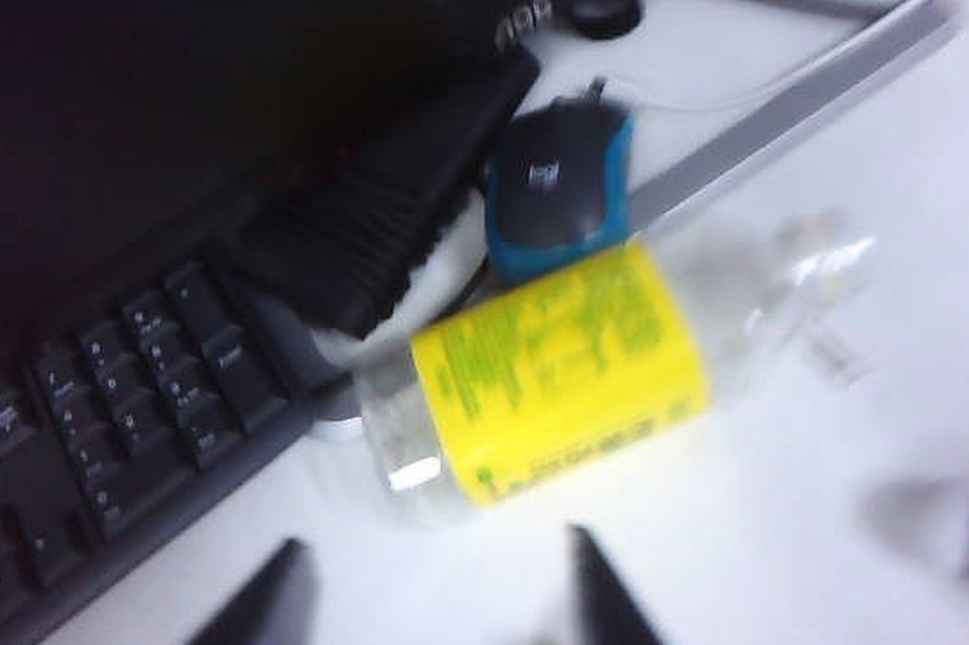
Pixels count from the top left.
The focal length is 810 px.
Operator: Holding the gripper in place, does the black keyboard at (85, 452) have to shift left to align with it horizontally? Yes or no?
Robot: no
Operator: The tag left or right of gripper?
Robot: right
